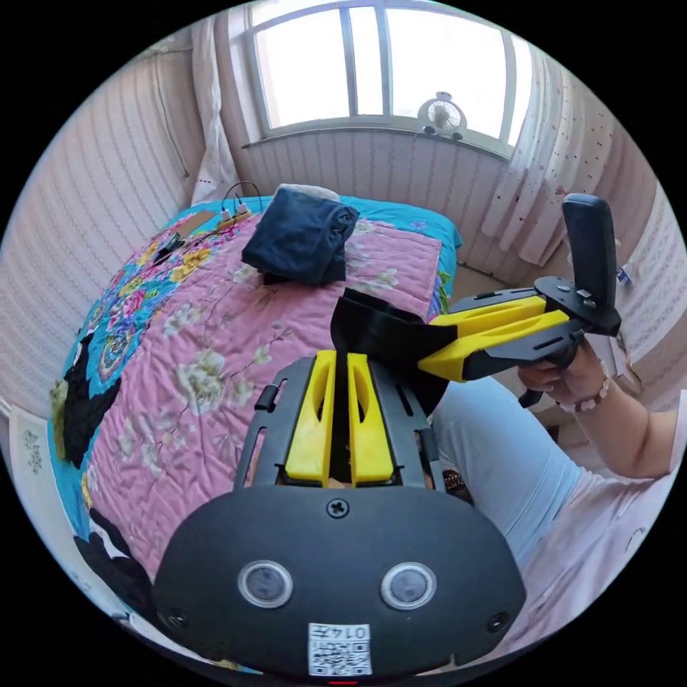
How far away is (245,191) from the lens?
63.04 inches

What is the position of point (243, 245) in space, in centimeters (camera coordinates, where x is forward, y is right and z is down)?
(79.8, -48.4, -49.2)

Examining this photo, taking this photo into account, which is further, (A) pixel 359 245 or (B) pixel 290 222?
(A) pixel 359 245

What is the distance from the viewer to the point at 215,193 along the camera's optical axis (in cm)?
135.6

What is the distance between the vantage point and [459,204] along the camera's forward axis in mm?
1182

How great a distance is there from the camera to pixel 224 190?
1.411 metres

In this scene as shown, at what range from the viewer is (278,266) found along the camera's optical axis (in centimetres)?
56.1

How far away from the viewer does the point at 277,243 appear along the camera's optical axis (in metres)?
0.560

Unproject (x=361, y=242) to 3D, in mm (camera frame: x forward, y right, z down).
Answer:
(730, 55, -422)

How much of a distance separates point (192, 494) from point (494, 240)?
7.469ft

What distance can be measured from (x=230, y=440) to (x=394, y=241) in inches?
34.27

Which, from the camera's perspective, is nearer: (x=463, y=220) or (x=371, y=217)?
(x=371, y=217)

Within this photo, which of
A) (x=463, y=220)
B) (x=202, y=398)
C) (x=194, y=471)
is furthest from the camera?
(x=463, y=220)

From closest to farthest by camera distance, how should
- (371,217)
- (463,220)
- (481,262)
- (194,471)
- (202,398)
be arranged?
(194,471) → (202,398) → (371,217) → (463,220) → (481,262)

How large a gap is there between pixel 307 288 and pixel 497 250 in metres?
1.736

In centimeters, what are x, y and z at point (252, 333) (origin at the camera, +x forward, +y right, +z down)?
(55.6, -27.9, -5.1)

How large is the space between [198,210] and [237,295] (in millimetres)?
1473

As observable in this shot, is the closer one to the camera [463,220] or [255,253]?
[255,253]

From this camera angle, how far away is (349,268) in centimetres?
66.1

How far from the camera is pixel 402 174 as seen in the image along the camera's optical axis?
1175mm

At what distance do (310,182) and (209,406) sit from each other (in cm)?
196.3

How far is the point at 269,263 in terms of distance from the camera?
21.82 inches

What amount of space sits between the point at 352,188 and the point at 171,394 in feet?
6.231
